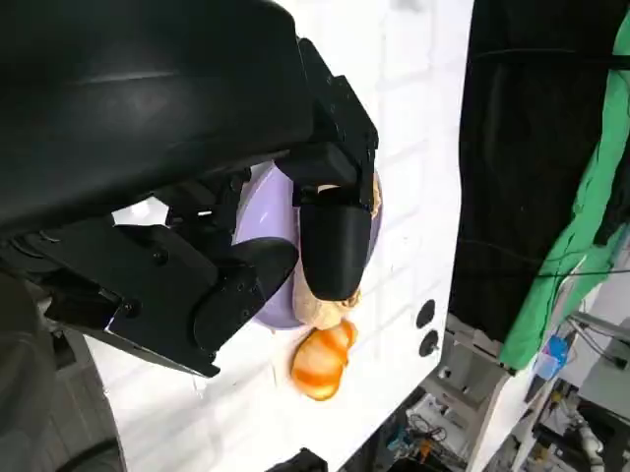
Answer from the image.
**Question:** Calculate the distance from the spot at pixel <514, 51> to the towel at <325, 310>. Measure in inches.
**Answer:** I'd say 29.1 inches.

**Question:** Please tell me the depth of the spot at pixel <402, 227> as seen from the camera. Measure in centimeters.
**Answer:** It's about 54.0 centimeters away.

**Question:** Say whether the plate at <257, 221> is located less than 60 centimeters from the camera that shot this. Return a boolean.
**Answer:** True

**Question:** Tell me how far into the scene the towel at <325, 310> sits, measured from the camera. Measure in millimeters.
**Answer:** Its depth is about 386 millimeters.

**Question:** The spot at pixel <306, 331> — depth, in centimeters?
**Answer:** Maybe 46.6 centimeters.

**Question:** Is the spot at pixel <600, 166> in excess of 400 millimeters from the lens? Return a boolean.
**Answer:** True

